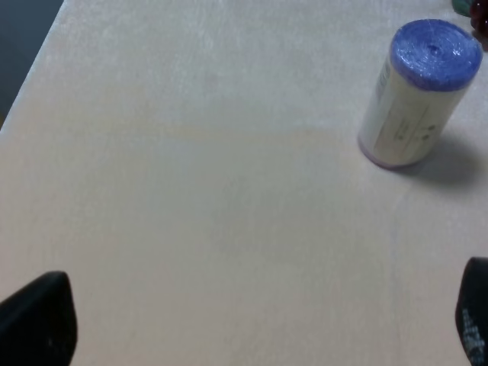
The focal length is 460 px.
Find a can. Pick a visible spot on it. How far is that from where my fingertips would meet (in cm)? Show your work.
Where the fingertips would meet: pixel (260, 298), depth ≈ 12.4 cm
Can: pixel (420, 91), depth ≈ 32.9 cm
Forward = object depth − fingertip depth = 32.9 − 12.4 = 20.5 cm
Right of the fingertips ≈ 11.8 cm
Down from the fingertips ≈ -9.6 cm
Distance = √(forward² + right² + down²) = √(20.5² + 11.8² + (-9.6)²) = 25.5 cm
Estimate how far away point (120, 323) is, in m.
0.120
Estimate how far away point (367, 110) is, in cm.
39.3
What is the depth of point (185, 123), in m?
0.427
